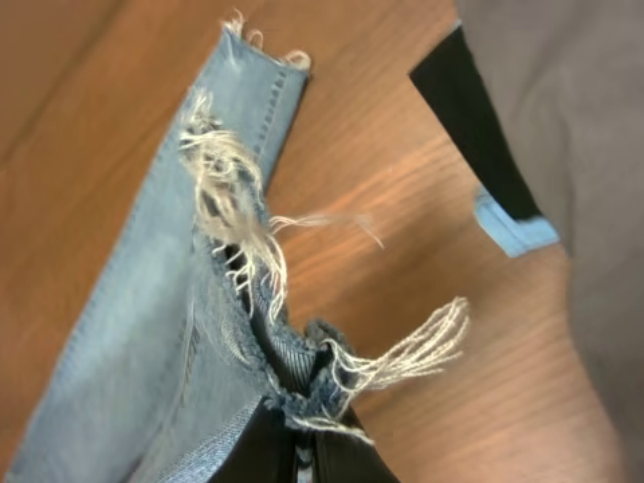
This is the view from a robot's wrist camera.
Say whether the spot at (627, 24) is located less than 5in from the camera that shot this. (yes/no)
no
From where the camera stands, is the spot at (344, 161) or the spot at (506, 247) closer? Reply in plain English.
The spot at (506, 247) is closer to the camera.
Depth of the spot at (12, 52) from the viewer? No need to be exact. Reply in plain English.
It's 21in away.
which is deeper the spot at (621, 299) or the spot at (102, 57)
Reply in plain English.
The spot at (102, 57).
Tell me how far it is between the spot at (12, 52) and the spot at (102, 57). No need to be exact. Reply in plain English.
Best guess: 4in.
